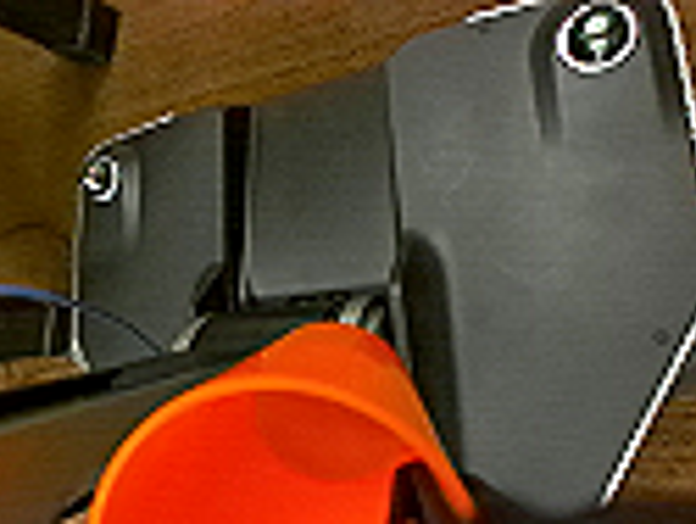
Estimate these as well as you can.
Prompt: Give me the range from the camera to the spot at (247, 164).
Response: Looks like 58 centimeters.

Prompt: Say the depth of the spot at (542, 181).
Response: Estimated at 40 centimeters.

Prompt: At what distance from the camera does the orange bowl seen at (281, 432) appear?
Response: I'd say 17 centimeters.

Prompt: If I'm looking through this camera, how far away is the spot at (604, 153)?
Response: About 39 centimeters from the camera.

